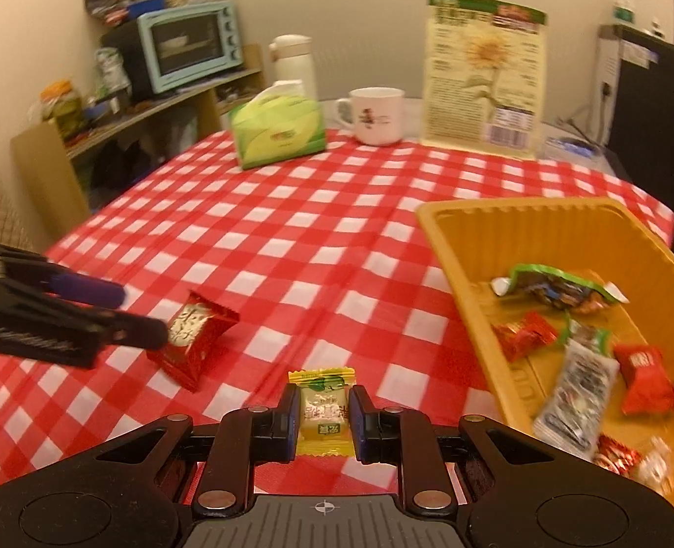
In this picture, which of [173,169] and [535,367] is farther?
[173,169]

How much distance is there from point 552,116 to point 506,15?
70.5 centimetres

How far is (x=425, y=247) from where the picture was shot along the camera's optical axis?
336mm

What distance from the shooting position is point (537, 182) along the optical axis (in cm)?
44.1

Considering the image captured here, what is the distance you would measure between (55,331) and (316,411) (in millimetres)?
113

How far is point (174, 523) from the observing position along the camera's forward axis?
44 mm

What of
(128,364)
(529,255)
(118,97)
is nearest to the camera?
(128,364)

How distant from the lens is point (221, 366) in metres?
0.25

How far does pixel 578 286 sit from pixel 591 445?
5.14 inches

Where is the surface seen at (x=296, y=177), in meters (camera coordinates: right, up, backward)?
(-0.053, 0.129, -0.480)

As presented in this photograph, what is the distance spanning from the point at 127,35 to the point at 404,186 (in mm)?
1115

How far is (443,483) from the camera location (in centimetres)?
5.9

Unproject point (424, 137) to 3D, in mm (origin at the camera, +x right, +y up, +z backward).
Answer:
(139, 218, -548)

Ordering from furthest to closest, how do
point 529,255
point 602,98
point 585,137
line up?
point 602,98, point 585,137, point 529,255

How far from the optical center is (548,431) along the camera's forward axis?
6.53 inches

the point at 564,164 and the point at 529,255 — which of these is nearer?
the point at 529,255

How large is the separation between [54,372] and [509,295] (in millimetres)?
398

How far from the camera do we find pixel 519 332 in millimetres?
225

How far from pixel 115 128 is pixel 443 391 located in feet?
3.35

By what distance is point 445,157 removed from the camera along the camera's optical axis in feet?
1.65

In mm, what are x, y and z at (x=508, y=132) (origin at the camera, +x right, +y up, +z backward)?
(262, 221, -493)

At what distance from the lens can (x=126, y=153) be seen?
1123mm
